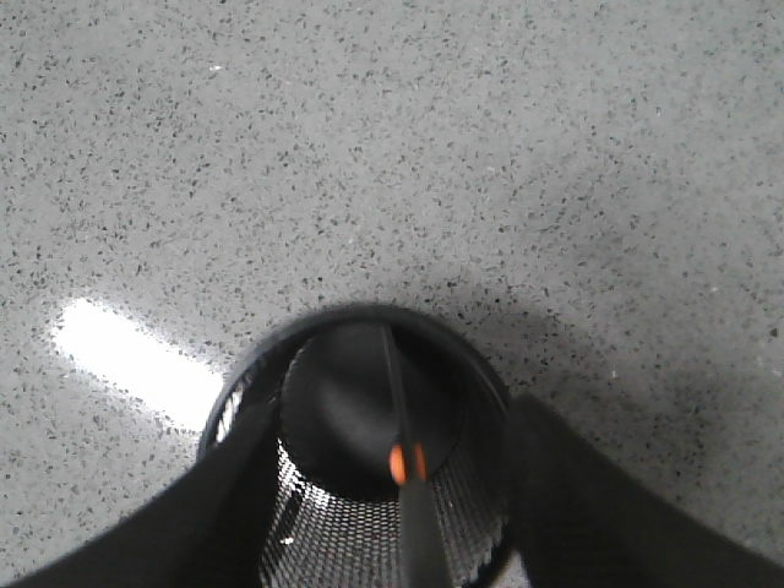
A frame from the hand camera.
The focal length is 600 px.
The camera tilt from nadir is 6°.
